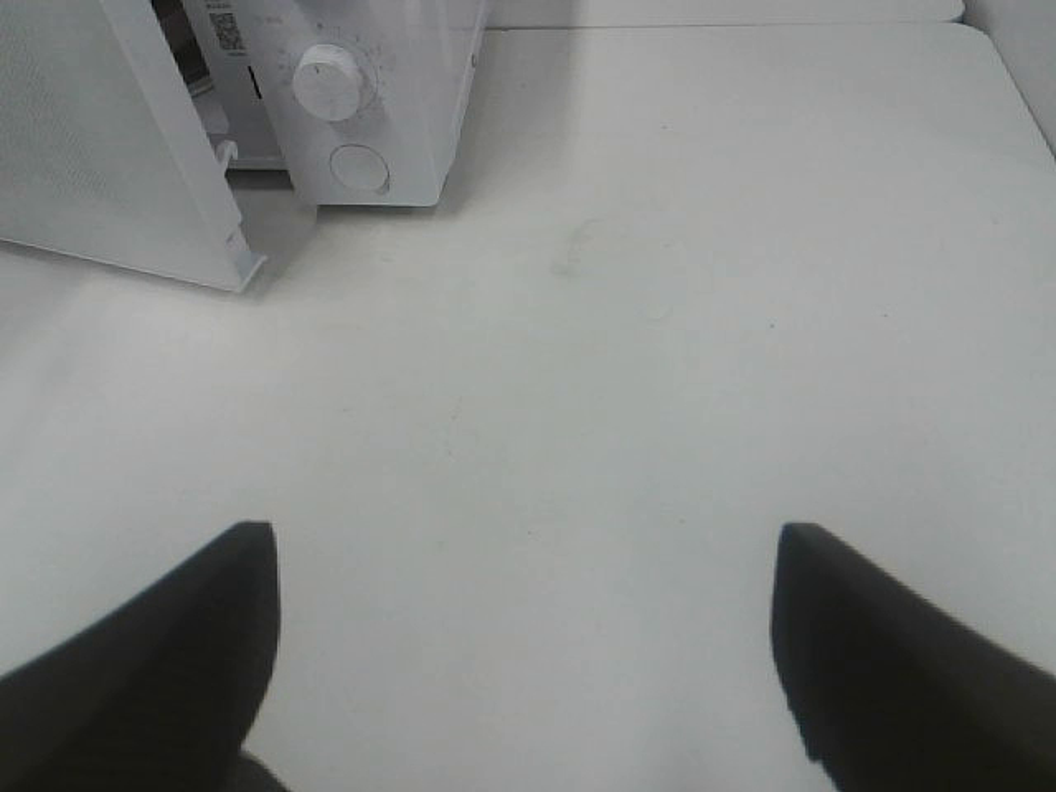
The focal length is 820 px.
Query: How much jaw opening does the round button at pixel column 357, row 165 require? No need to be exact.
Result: 4 centimetres
